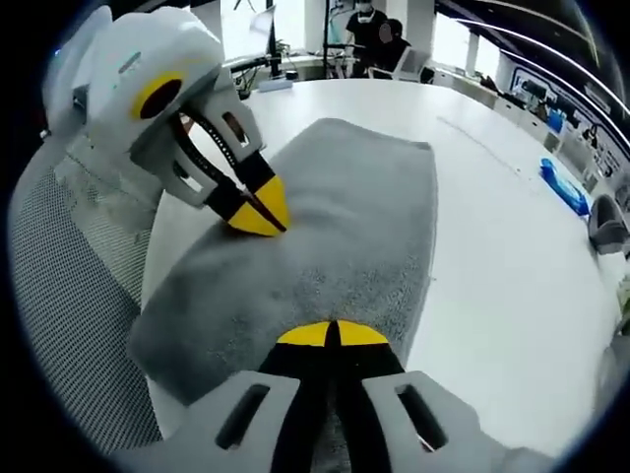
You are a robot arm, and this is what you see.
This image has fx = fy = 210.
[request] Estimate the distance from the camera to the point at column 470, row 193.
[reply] Roughly 20.7 centimeters.
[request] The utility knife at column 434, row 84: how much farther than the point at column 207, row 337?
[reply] I can't tell, because I don't see any utility knife.
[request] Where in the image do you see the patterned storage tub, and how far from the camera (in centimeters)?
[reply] I can't tell, because I don't see any patterned storage tub.
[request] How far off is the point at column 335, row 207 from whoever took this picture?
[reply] The depth is 18.2 centimeters.
